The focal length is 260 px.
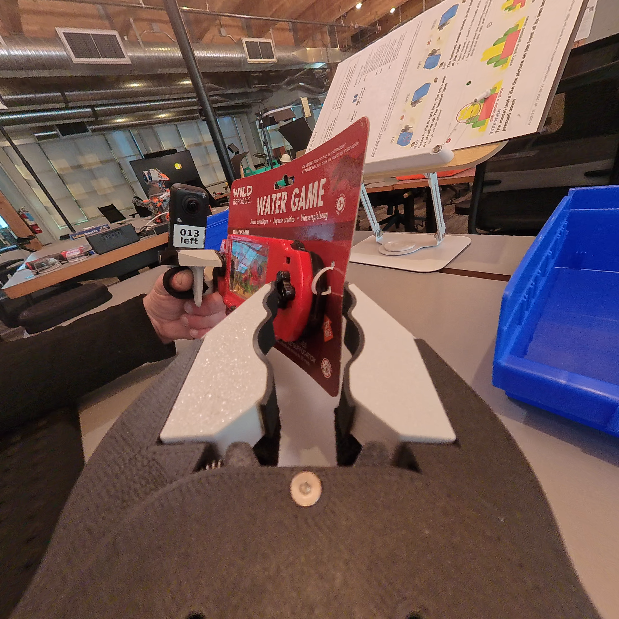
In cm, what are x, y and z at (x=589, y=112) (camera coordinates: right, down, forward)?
(94.0, -66.2, 87.3)

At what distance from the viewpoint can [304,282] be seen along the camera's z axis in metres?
0.142

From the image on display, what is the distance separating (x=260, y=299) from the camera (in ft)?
0.378

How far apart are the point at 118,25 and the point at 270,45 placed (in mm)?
2415

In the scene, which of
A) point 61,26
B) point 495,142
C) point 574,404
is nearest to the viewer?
point 574,404

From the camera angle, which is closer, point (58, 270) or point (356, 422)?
point (356, 422)

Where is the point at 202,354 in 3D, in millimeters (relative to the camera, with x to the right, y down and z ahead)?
(-35, 15, 86)

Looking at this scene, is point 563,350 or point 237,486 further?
point 563,350

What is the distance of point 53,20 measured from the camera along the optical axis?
11.038 feet

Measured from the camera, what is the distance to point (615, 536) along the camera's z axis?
0.143 m

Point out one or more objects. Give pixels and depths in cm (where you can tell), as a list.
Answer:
- white document stand (412, 251): 50.6 cm
- grey table (452, 318): 32.5 cm
- dark red backing card (301, 201): 16.1 cm
- illustrated sheet (435, 83): 40.8 cm
- red handheld water-game toy (258, 268)

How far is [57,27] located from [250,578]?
6058mm

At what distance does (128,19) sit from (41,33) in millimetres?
1105

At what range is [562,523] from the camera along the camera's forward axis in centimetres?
15.2

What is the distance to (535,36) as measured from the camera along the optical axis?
0.324 meters

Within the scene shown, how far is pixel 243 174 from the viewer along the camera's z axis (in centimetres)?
314.9

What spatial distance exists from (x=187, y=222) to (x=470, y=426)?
0.371 m

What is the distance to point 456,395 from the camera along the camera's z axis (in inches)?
2.85
